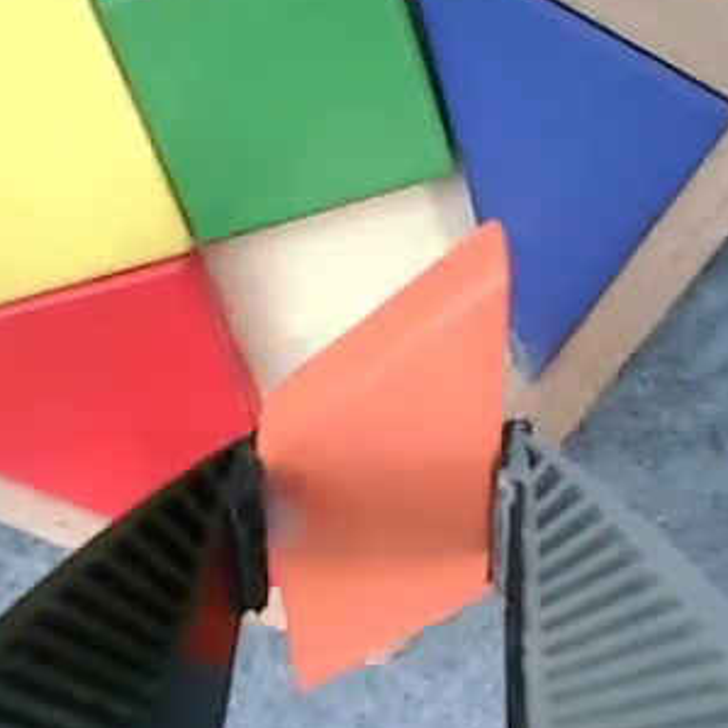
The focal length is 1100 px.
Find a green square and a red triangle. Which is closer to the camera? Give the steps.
Green square: at (266, 52), depth ~ 13.2 cm
Red triangle: at (93, 388), depth ~ 15.9 cm
Comparison: 13.2 < 15.9
Closer to the camera: green square
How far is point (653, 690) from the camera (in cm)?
8.6
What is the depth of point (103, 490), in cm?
16.9
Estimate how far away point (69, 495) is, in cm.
17.0
